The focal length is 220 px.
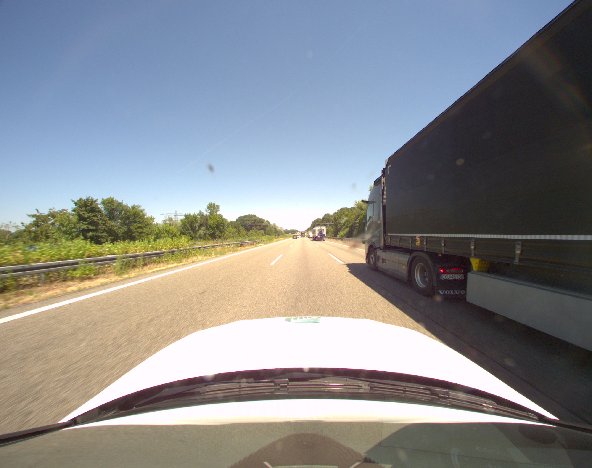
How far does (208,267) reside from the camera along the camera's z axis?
35.6ft

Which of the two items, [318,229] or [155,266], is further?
[318,229]

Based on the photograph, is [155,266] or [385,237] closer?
[385,237]

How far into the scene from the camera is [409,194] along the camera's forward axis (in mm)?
5983

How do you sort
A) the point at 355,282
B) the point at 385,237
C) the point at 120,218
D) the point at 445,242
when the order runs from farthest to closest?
the point at 120,218, the point at 385,237, the point at 355,282, the point at 445,242

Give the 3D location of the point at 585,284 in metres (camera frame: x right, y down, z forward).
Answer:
(3.51, 0.63, 2.73)

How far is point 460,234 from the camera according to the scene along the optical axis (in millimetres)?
4140

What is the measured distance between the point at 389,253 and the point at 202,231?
65456mm

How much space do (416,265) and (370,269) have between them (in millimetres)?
4166

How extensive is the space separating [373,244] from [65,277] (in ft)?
40.2

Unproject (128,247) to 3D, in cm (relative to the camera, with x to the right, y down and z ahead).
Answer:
(-808, 70, 1043)

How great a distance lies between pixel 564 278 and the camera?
2.94m

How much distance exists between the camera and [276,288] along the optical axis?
21.0ft

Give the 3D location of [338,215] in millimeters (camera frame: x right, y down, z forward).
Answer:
(12774, -5733, 74233)

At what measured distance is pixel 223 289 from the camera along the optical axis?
643 centimetres

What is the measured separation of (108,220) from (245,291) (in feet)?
138

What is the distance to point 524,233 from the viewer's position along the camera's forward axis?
293 cm

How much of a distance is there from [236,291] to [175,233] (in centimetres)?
5516

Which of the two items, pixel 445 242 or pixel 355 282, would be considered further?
pixel 355 282

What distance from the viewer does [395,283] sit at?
6.74m

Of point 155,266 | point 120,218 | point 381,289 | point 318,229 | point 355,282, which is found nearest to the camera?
point 381,289

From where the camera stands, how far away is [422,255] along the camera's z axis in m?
6.15

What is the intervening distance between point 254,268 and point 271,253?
28.2 ft
